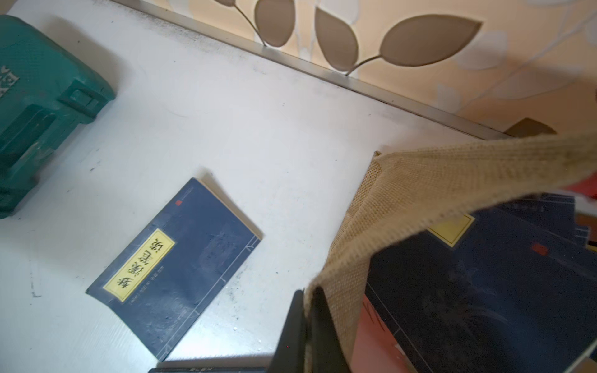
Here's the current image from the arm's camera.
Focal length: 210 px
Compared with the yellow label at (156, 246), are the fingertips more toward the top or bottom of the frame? bottom
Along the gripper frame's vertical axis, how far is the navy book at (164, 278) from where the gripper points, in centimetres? 14.8 down
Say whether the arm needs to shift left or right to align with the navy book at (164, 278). left
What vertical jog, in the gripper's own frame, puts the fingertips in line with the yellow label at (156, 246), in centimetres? 11.6 down
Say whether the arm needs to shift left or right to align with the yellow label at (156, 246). left
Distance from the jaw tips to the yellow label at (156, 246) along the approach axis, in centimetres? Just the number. 15.9
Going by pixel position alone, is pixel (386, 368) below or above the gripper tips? below
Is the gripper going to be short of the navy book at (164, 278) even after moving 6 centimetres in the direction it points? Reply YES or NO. YES
